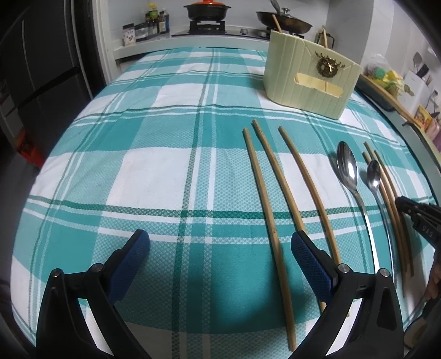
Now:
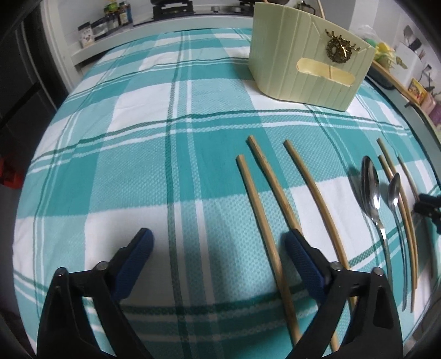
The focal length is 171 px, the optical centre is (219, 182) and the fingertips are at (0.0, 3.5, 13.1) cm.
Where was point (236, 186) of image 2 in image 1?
[240, 144]
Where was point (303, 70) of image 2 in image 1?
[299, 82]
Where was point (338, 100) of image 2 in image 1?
[330, 109]
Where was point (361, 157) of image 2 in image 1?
[338, 142]
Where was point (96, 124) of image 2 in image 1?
[141, 101]
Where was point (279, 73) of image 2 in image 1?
[282, 84]
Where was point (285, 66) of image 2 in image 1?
[285, 78]
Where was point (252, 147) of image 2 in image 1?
[254, 125]
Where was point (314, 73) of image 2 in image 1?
[308, 85]
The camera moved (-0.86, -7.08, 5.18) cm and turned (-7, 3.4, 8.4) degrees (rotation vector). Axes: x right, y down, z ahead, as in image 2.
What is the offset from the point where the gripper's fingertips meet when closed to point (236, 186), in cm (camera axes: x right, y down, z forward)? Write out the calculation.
Same point in image 1: (240, 144)
Lens distortion: small
Without the rotation = (240, 144) rotated by (7, -3.4, -8.4) degrees = (223, 120)
Parallax in y = 120 - 186 = -66 px
Pixels from centre = 120 - 182 = -62 px
Depth = (focal length * move down - pixels from centre * move ahead) / parallax = (171 * (-7.08) - (-62) * 5.18) / (-66) = (-1210.68 - (-321.16)) / (-66) = -889.52 / (-66) = 13.5 cm
Right of the camera = (x - centre x) * depth / focal length = (236 - 219) * 13.5 / 171 = 1.3 cm
Down from the camera = (y - centre y) * depth / focal length = (186 - 182) * 13.5 / 171 = 0.3 cm
Offset = (right, down, depth) - fingertips = (1.3, 0.3, 13.5) - (0.0, 3.5, 13.1) = (1.3, -3.2, 0.4) cm
Between the fingers? no
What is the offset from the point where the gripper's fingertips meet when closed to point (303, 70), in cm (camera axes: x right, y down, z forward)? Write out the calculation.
Same point in image 1: (299, 82)
Lens distortion: too large to triangulate
Depth by eye: about 14.8 cm
Right of the camera: about 9.9 cm
Down from the camera: about -13.1 cm
Offset = (right, down, depth) - fingertips = (9.9, -13.1, 14.8) - (0.0, 3.5, 13.1) = (9.9, -16.6, 1.7) cm
Between the fingers? no
